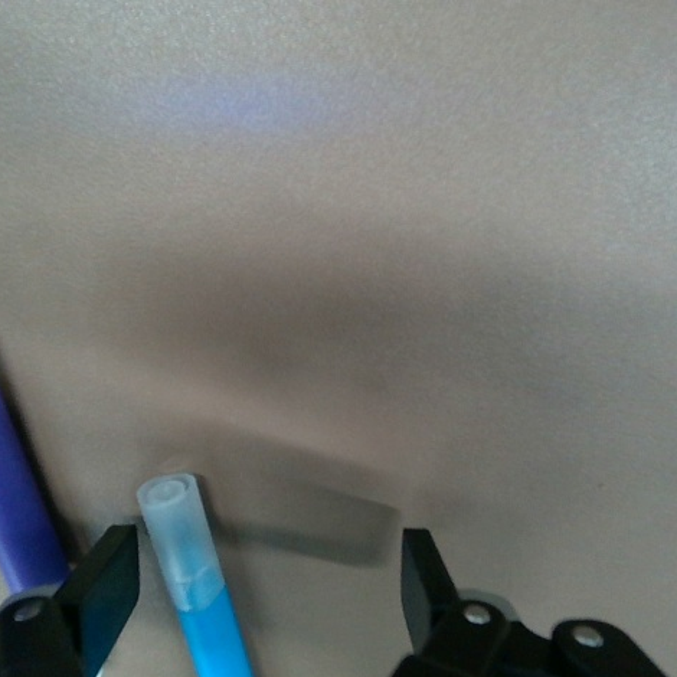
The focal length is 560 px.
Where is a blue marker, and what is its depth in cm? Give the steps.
Pixel: (169, 497)
Endpoints: (170, 594), (223, 579)
Apparent span = sqrt((223 - 170)^2 + (594 - 579)^2) = 55 px
True span ≈ 1.4 cm
Depth = focal length * true span / apparent span = 560 * 1.4 / 55 = 14.3 cm
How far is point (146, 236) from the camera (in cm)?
12.5
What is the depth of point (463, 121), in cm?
11.8
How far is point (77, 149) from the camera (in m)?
0.118
